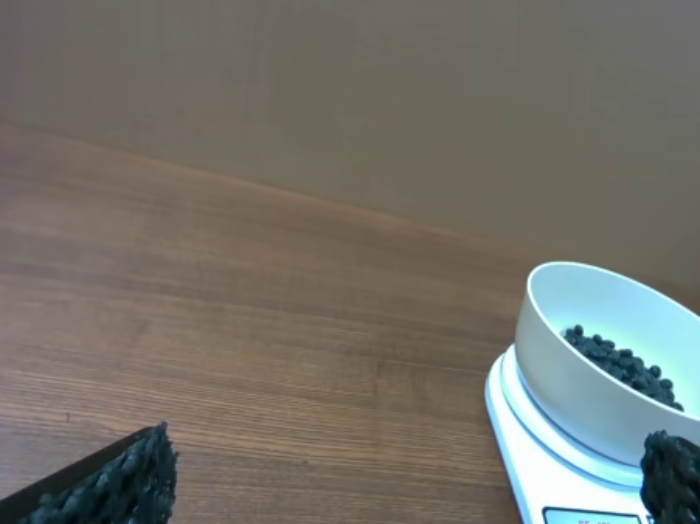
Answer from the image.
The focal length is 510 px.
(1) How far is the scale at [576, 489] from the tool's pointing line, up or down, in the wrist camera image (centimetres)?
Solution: Down: 17.6 centimeters
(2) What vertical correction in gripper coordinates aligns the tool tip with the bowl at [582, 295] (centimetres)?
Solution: Down: 11.8 centimeters
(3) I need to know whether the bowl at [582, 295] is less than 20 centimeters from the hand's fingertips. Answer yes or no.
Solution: No
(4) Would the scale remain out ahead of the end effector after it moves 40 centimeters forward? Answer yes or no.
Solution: No
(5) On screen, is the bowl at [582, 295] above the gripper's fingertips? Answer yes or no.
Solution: Yes
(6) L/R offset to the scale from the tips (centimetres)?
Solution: Right: 9.5 centimeters
